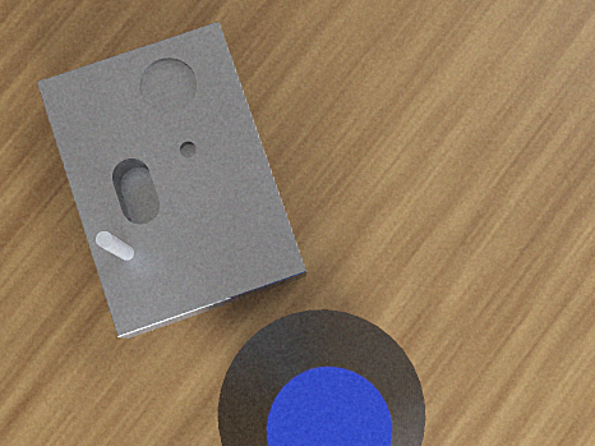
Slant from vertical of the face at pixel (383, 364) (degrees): 25
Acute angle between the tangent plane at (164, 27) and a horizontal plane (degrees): 0
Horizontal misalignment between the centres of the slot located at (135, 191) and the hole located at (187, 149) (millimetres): 30
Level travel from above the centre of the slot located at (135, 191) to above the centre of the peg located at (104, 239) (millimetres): 28
